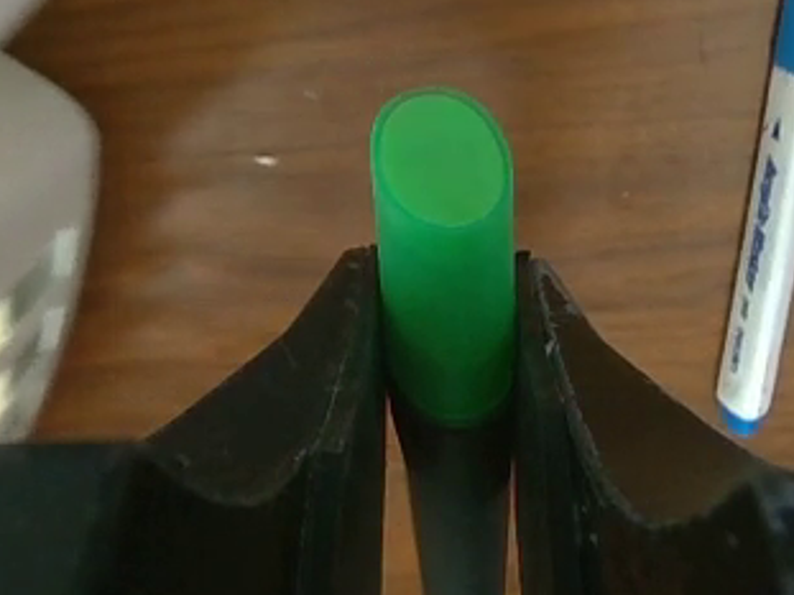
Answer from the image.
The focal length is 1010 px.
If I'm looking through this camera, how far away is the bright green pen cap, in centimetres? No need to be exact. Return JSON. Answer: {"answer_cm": 11}
